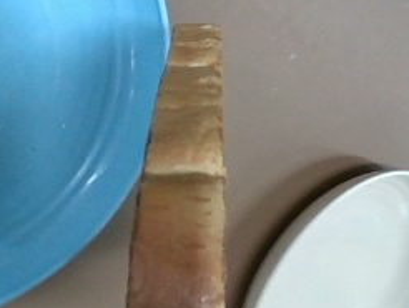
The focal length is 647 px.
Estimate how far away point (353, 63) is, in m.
0.39
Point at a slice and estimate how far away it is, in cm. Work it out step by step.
Pixel: (178, 215)
Endpoints: (128, 274), (224, 279)
Size in the image = √((224 − 128)² + (279 − 274)²) = 96 px
True size ≈ 1.8 cm
Distance = focal length × true size / size in the image = 647 × 1.8 / 96 = 12.1 cm
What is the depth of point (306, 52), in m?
0.36
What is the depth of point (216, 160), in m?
0.14
